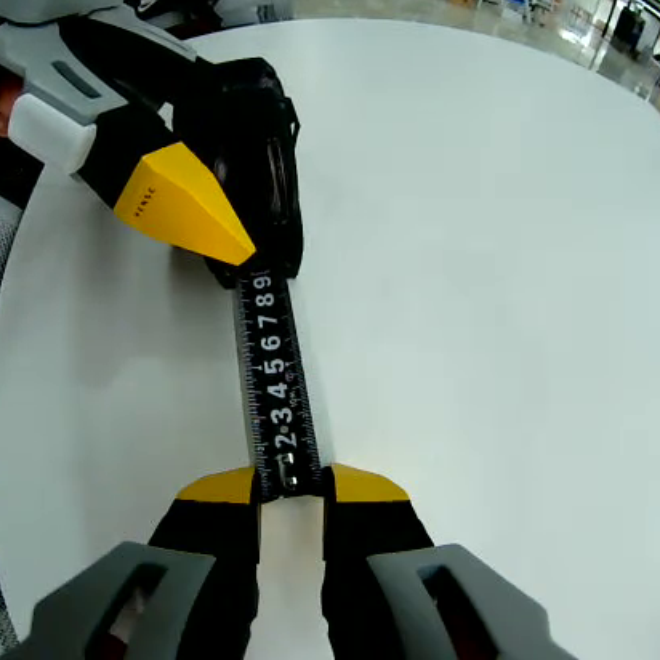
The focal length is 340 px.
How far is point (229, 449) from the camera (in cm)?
12.9
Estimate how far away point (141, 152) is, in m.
0.095
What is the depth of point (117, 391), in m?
0.142
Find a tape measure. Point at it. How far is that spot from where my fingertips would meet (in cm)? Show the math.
Where the fingertips would meet: pixel (302, 453), depth: about 12.5 cm
Tape measure: pixel (287, 466), depth: about 10.6 cm
Ahead = object depth - fingertip depth = 10.6 - 12.5 = -1.9 cm
Right of the fingertips: about -0.6 cm
Down from the fingertips: about -0.4 cm
Straight-line distance = sqrt(ahead^2 + right^2 + down^2) = sqrt((-1.9)^2 + (-0.6)^2 + (-0.4)^2) = 2.0 cm
